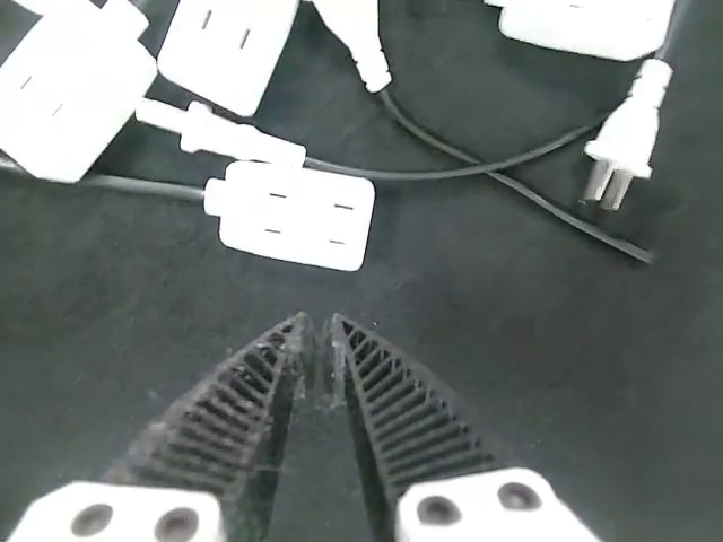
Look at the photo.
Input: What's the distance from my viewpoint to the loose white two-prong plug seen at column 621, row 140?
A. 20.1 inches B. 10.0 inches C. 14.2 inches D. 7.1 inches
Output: D
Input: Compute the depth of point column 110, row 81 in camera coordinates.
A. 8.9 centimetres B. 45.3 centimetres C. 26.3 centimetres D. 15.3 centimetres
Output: D
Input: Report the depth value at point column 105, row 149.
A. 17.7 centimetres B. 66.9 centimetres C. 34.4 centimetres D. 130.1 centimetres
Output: A
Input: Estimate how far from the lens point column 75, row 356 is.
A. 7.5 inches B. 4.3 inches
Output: A
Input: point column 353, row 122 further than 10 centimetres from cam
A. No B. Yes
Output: B
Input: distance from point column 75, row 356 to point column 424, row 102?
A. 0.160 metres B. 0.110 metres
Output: A
